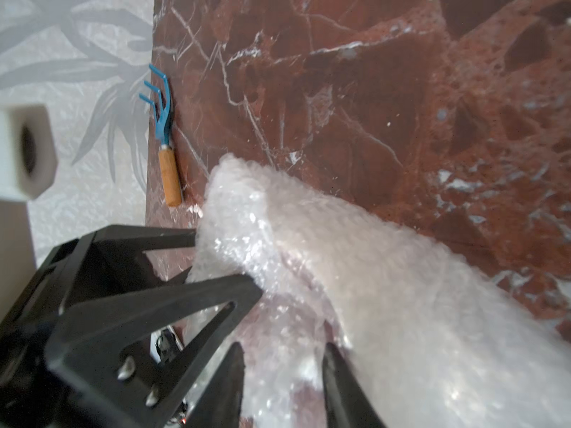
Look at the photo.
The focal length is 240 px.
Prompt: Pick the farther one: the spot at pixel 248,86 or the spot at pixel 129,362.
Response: spot at pixel 248,86

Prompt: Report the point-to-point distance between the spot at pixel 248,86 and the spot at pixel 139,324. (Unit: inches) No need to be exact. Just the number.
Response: 8

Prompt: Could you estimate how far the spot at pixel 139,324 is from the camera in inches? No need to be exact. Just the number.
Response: 4

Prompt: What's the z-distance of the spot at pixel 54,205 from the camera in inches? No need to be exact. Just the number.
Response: 18

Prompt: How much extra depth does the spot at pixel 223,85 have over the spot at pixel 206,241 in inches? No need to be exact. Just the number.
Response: 5

